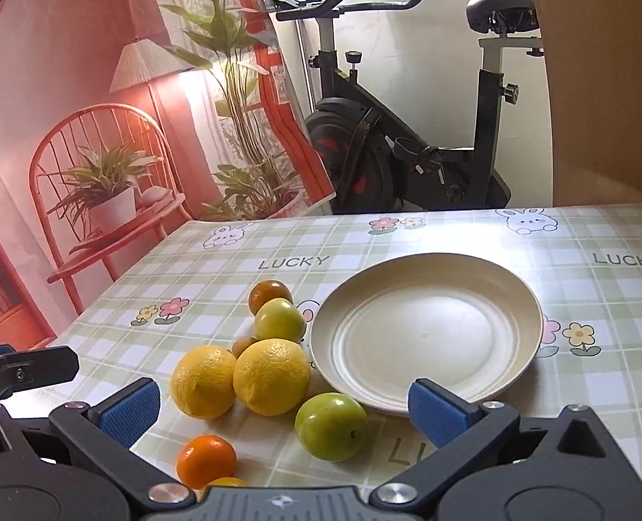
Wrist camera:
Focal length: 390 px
[request] hey which is further back, the spot at pixel (522, 452) or the spot at pixel (1, 255)
[reply] the spot at pixel (1, 255)
[request] hey which is further back, the spot at pixel (472, 444) or the spot at pixel (58, 320)
[reply] the spot at pixel (58, 320)
[request] hey which is further back, the spot at pixel (326, 472) or the spot at pixel (71, 218)
[reply] the spot at pixel (71, 218)
[request] Give the depth of the spot at pixel (491, 27) relative to the camera. (Unit: mm)
[reply] 730 mm
